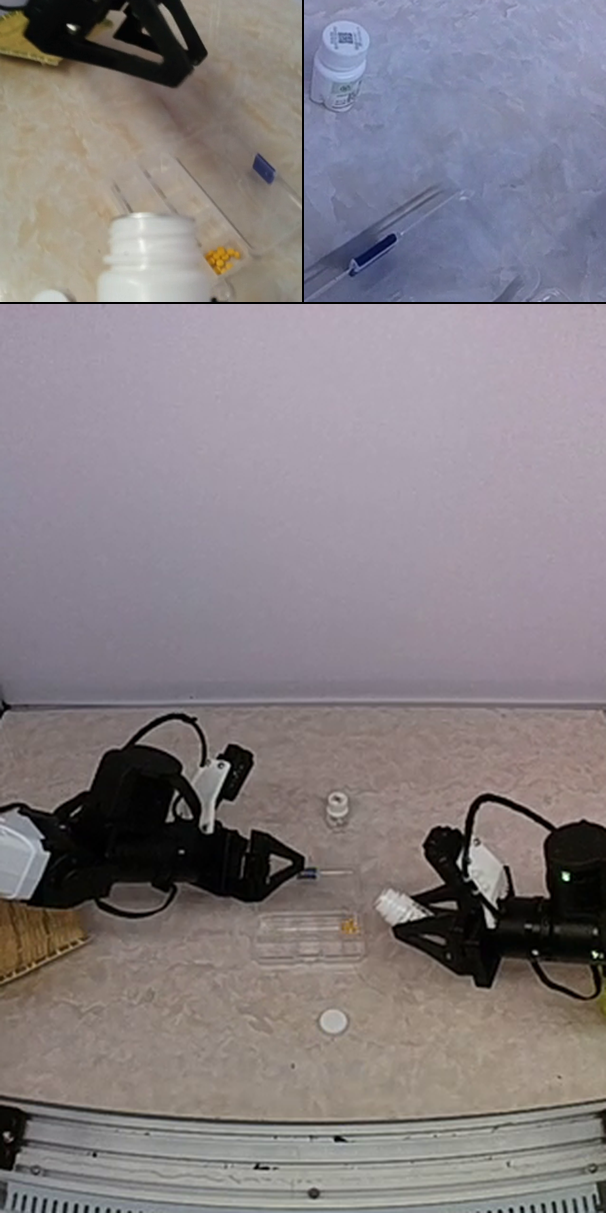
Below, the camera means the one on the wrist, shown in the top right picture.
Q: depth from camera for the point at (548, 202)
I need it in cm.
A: 27.3
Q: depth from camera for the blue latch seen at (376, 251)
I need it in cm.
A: 20.1
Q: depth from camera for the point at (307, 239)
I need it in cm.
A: 21.0
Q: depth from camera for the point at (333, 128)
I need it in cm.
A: 25.0
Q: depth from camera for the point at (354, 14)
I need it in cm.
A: 30.5
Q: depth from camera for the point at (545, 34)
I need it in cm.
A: 36.9
